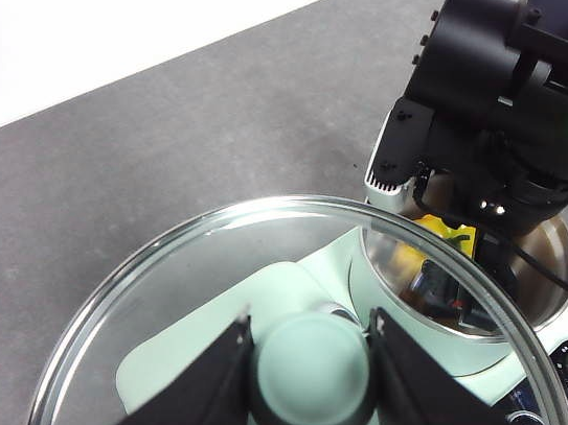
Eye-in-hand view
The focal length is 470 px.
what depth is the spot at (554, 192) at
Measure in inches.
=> About 10.0 in from the camera.
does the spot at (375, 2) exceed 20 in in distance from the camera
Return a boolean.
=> True
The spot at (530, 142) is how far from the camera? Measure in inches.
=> Depth: 9.5 in.
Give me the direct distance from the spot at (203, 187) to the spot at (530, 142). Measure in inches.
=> Straight line: 14.6 in.
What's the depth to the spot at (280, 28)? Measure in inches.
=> Estimated at 27.9 in.
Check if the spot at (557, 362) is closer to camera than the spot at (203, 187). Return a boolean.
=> True
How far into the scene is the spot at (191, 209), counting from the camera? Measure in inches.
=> It's 20.5 in away.
